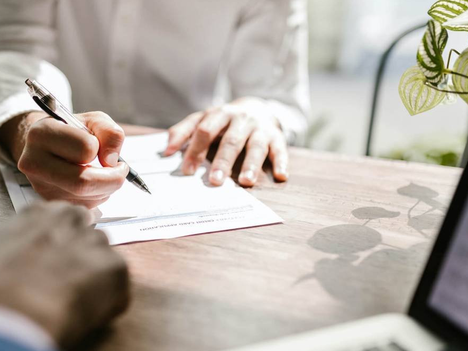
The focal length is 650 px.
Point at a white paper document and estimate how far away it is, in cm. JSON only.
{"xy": [164, 200], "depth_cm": 56.2}
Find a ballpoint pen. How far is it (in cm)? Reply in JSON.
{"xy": [70, 120], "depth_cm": 54.4}
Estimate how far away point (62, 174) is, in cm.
52.3
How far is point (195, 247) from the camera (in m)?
0.492
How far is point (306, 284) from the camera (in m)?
0.451
